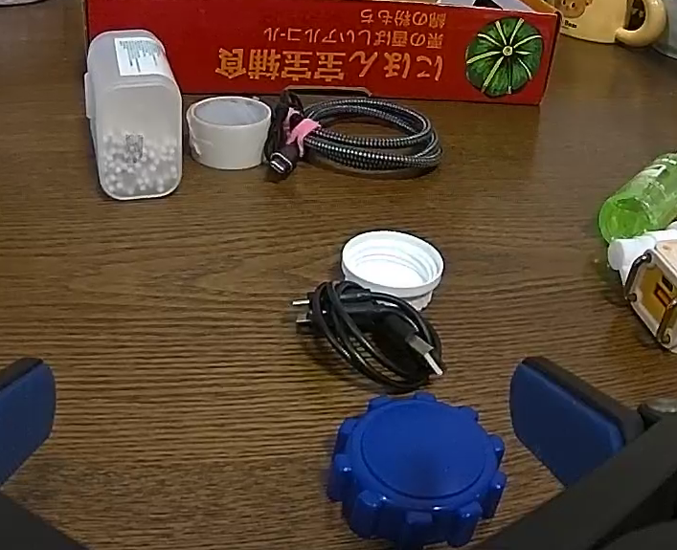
How far off is the surface at (347,88) from the surface at (646,126), in centimeters?
23.0 cm
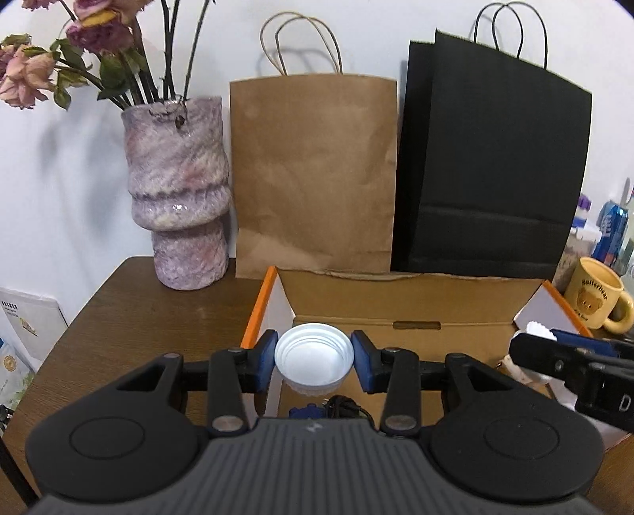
How far off is the surface at (550,225) from the surface at (538,102), in centimeters?
16.4 cm
